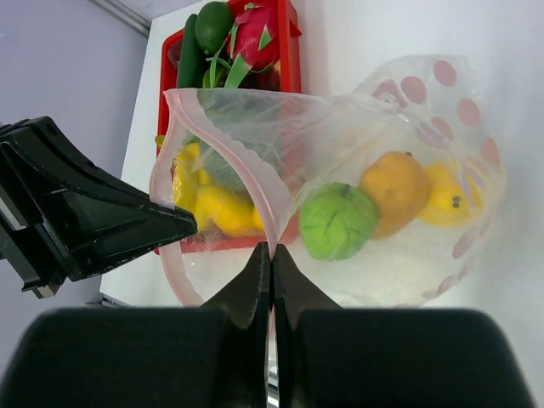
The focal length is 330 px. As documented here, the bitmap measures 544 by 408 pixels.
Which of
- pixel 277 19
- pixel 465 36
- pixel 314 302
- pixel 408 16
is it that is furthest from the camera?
pixel 277 19

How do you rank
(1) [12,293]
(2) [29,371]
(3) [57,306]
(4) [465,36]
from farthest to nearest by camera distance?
(3) [57,306], (1) [12,293], (4) [465,36], (2) [29,371]

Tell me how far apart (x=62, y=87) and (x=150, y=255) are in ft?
1.383

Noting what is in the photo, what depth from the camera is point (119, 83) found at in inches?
32.88

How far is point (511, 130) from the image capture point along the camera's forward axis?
0.387 m

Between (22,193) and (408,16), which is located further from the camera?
(408,16)

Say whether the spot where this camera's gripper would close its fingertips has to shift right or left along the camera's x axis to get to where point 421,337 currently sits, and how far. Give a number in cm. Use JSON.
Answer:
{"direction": "right", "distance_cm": 1.6}

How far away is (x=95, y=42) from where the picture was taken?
77.9 centimetres

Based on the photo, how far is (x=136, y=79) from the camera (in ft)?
2.862

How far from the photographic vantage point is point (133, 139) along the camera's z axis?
0.812 m

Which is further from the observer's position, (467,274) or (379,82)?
(379,82)

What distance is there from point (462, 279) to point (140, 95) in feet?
2.607

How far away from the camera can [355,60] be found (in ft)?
1.679

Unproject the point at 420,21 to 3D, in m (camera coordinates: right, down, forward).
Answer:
(0.205, -0.263, 0.465)

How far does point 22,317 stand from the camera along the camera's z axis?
2.336ft

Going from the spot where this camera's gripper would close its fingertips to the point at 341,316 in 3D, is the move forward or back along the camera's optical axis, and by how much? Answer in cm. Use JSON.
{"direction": "back", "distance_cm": 11.5}

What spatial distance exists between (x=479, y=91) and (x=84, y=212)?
17.79 inches

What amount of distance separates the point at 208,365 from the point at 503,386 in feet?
0.089

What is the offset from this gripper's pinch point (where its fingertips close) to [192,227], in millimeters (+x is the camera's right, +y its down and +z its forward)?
(-58, -5, 92)

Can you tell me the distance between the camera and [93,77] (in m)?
0.781

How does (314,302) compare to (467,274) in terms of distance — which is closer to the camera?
(314,302)

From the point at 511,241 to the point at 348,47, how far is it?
36.1cm

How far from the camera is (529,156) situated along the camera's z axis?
1.224 feet

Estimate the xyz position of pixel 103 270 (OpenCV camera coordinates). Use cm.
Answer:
(-11.7, 4.3, 22.5)

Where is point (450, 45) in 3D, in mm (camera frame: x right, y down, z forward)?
(233, -216, 439)

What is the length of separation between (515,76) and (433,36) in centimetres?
12.0

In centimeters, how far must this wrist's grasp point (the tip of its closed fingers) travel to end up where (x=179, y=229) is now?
11.1
